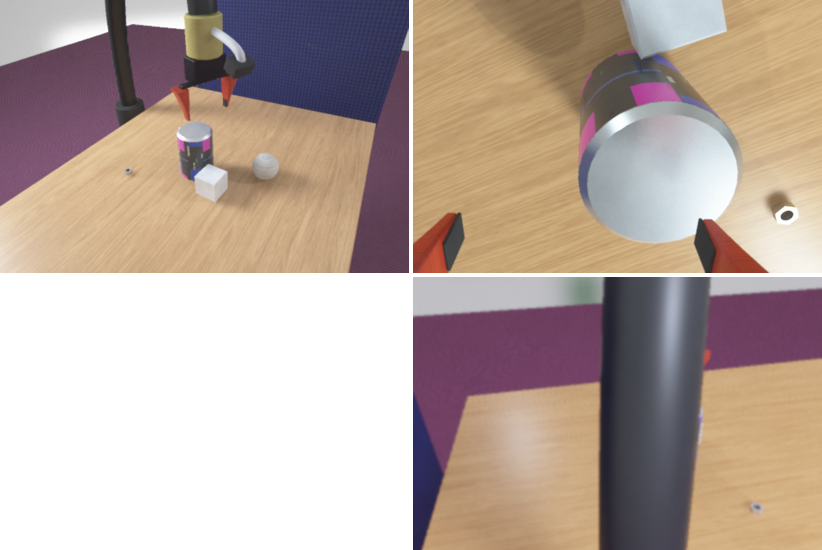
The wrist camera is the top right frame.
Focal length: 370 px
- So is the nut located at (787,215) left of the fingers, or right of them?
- The answer is right.
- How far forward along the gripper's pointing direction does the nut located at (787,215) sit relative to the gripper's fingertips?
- 133 mm more.
